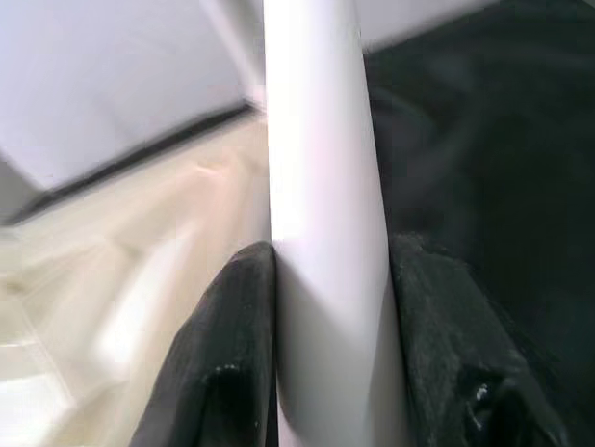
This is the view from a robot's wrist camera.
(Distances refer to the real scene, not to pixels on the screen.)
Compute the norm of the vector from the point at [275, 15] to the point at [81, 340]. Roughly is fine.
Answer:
28 centimetres
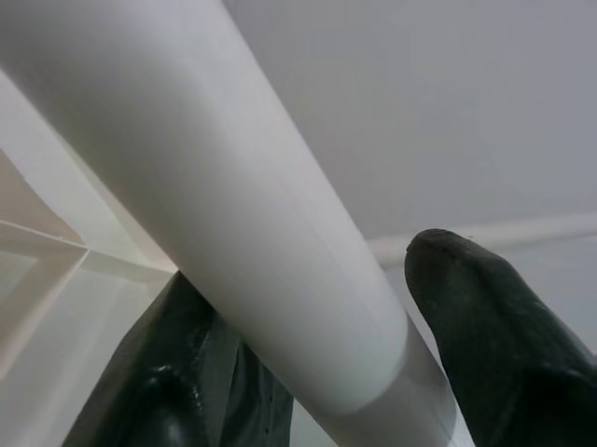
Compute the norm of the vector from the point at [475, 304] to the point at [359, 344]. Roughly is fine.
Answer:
2 centimetres
